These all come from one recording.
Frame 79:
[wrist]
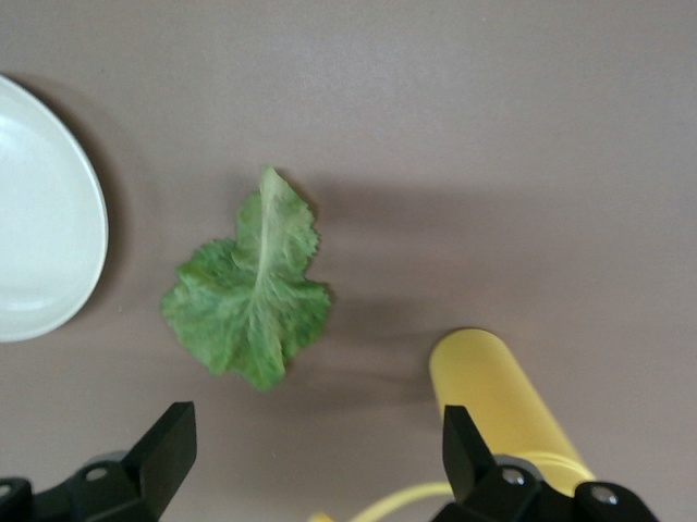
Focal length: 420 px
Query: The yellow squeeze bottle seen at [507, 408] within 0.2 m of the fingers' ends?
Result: Yes
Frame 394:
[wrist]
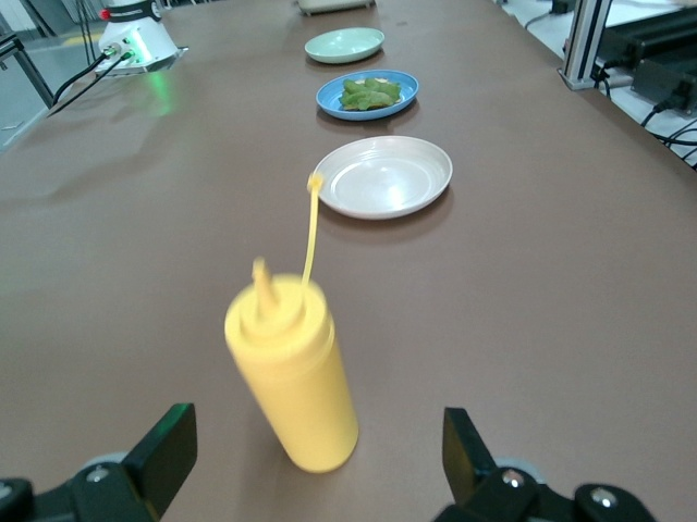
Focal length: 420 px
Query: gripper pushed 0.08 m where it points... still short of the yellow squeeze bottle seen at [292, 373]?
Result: No
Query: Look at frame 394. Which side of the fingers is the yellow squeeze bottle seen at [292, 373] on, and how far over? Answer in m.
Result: I'd say 0.020 m to the left.
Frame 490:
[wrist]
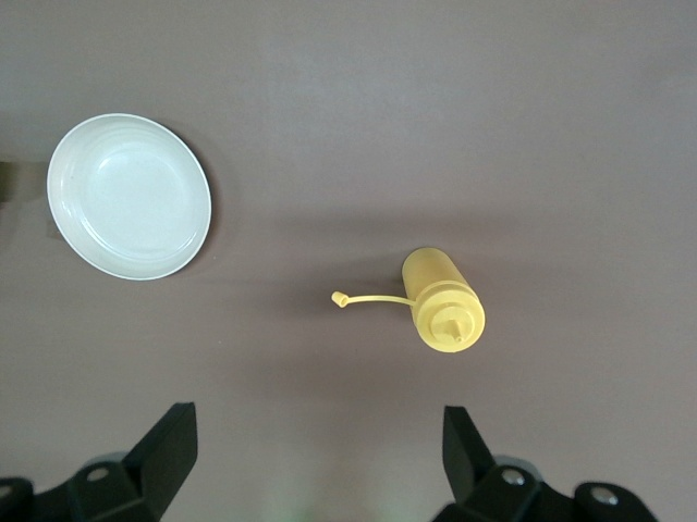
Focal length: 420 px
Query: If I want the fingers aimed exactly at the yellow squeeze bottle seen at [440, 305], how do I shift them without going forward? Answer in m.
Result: Needs 0.087 m to the right and 0.003 m up to point at the yellow squeeze bottle seen at [440, 305].
